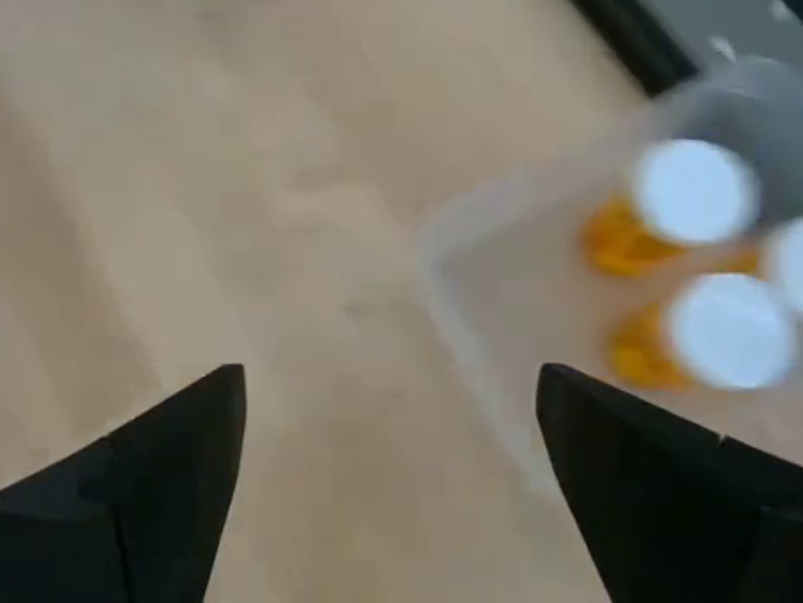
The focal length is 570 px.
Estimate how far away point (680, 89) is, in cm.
29.3
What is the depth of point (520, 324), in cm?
28.3
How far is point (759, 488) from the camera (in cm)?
6.0
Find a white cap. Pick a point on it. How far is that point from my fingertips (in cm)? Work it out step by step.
Where the fingertips would meet: at (389, 385), depth ≈ 10.9 cm
White cap: at (731, 328), depth ≈ 21.4 cm
Ahead = object depth - fingertip depth = 21.4 - 10.9 = 10.5 cm
Right of the fingertips ≈ 13.9 cm
Down from the fingertips ≈ -0.3 cm
Straight-line distance = √(ahead² + right² + down²) = √(10.5² + 13.9² + (-0.3)²) = 17.4 cm
